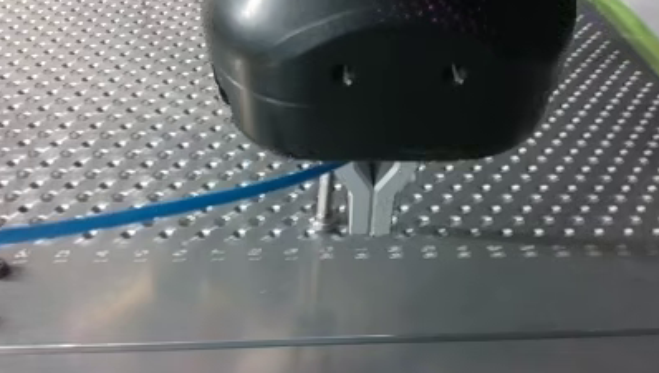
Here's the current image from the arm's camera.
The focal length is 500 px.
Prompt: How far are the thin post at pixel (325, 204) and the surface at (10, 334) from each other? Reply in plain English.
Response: ~6.5 in

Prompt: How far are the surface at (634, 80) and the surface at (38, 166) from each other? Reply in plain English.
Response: ~19.3 in

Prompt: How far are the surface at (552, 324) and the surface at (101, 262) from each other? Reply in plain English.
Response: ~9.3 in

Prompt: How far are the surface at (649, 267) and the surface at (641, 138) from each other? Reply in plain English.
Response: ~5.6 in

